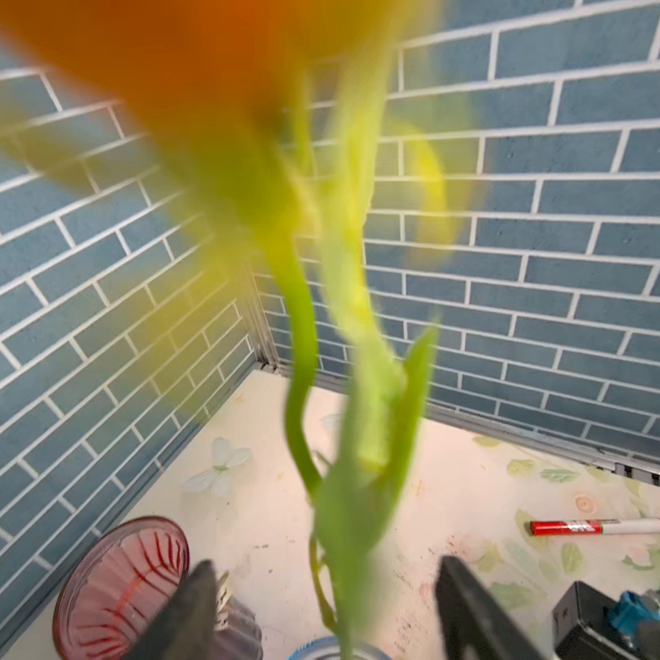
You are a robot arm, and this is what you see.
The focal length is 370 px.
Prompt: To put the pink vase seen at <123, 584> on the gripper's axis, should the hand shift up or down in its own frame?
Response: It's down in the gripper's frame.

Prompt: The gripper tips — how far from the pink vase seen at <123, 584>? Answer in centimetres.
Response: About 27.8 centimetres straight-line.

